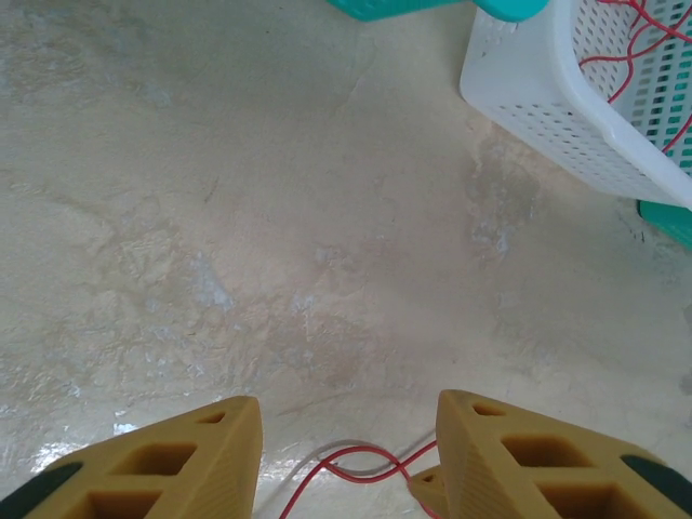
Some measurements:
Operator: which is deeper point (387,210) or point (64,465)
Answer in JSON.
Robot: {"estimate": "point (387,210)"}
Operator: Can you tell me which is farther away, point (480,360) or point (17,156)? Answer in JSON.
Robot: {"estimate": "point (480,360)"}
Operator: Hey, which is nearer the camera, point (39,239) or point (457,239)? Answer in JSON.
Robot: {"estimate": "point (39,239)"}
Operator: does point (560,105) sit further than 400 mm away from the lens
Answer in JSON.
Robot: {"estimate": false}
